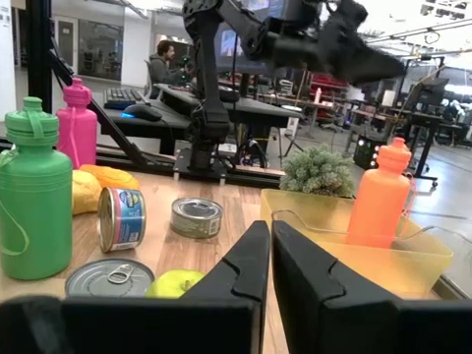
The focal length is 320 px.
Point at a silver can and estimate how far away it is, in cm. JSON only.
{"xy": [196, 211], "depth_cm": 51.7}
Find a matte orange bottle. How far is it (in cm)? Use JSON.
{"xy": [383, 187], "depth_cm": 49.4}
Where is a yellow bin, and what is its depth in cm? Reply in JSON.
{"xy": [406, 266], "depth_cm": 43.6}
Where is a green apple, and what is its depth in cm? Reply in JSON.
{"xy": [174, 283], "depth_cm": 29.5}
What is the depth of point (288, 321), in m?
0.08
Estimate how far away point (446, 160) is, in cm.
553.1
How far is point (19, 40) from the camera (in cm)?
403.1
